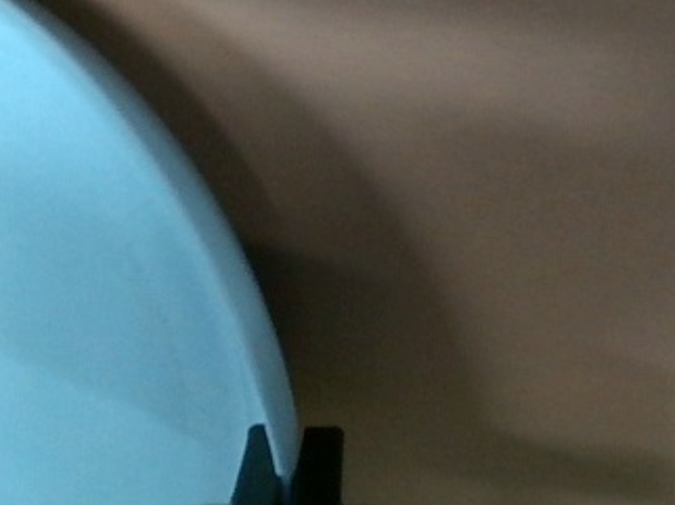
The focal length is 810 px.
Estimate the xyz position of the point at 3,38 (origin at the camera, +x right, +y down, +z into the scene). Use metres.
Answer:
(-0.067, -0.043, 0.159)

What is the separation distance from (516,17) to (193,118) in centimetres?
6.7

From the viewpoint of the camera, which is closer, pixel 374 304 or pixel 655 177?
pixel 655 177

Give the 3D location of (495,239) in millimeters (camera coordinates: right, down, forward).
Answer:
(28, -2, 142)

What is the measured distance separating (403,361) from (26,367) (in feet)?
0.32

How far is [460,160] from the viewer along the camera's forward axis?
0.455 ft

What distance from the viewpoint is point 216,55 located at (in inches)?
5.91

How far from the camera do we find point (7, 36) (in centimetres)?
15.7

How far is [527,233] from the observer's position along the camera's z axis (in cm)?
13.9

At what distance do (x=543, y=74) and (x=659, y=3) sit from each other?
0.02m

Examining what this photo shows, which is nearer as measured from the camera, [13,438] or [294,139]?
[294,139]

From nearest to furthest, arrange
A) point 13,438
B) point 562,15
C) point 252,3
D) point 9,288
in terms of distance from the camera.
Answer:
point 562,15, point 252,3, point 9,288, point 13,438

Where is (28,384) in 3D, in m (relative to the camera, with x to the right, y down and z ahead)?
(-0.076, 0.032, 0.203)

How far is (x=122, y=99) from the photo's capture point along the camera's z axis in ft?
0.50

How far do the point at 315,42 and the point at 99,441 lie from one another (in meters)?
0.11

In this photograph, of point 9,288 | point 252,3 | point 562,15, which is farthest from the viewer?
point 9,288

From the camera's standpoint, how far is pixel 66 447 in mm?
206

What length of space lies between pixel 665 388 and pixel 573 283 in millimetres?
24

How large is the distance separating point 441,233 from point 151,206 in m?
0.06

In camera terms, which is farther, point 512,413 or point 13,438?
point 13,438

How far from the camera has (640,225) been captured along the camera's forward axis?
0.13m

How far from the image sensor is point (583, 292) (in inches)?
5.49

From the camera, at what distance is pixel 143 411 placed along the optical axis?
0.622 feet
